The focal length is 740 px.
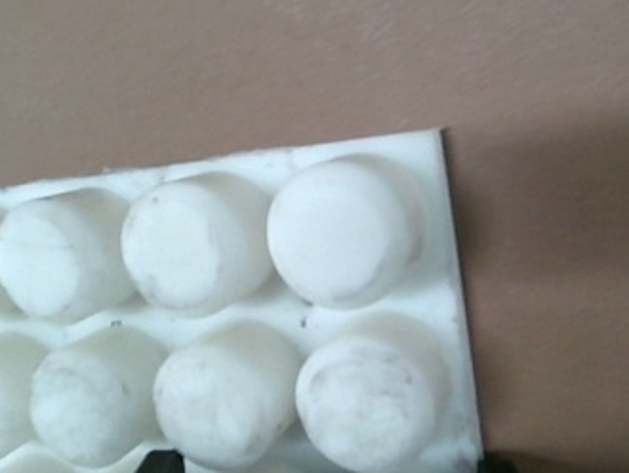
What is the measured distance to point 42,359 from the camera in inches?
6.35

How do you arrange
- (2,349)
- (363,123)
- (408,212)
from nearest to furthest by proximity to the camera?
1. (408,212)
2. (363,123)
3. (2,349)

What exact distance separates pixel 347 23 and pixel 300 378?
2.76 inches

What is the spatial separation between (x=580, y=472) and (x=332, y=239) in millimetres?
71

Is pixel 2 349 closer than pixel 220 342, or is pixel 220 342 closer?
pixel 220 342

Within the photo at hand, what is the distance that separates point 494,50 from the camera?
13.6 centimetres

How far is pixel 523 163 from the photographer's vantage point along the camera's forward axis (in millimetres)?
137

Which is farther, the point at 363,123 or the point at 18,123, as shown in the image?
the point at 18,123

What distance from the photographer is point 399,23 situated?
0.469 feet

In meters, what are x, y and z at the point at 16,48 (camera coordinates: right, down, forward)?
(-0.072, -0.046, 0.186)

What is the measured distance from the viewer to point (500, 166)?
13.9 cm

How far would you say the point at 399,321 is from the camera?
0.138 metres

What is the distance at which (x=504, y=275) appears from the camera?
0.143 m

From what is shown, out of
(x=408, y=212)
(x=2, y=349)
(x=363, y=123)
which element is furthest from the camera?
(x=2, y=349)

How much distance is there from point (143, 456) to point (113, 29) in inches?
3.73

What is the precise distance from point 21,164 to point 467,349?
4.78 inches

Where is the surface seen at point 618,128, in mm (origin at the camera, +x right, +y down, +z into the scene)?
(55, -19, 128)

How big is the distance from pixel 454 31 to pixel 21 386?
0.121 m

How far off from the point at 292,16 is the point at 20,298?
8.0 cm

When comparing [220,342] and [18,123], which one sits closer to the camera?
[220,342]

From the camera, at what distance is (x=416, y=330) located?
13.8 centimetres

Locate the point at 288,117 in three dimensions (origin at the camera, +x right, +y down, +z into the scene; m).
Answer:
(-0.005, -0.025, 0.157)

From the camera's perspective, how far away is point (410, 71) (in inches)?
5.65
